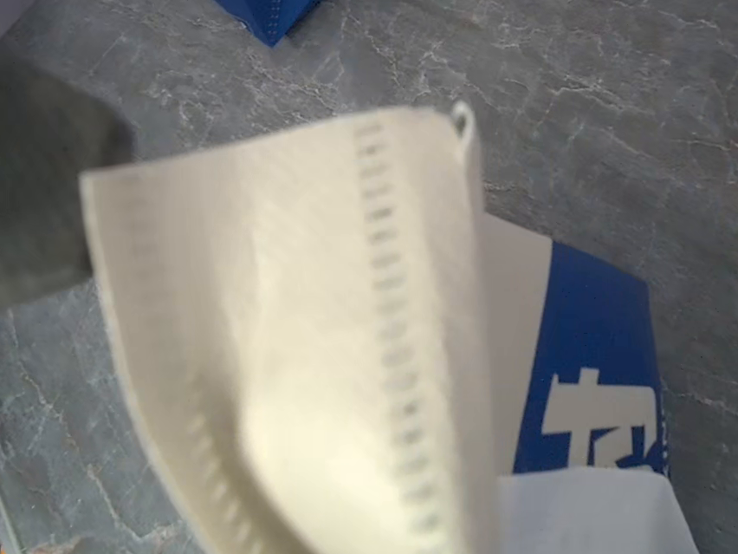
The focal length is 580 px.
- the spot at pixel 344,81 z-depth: 38.0 centimetres
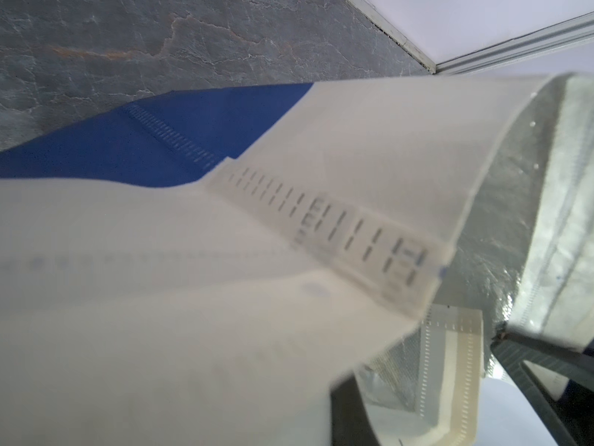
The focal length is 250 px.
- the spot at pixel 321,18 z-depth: 37.2 centimetres
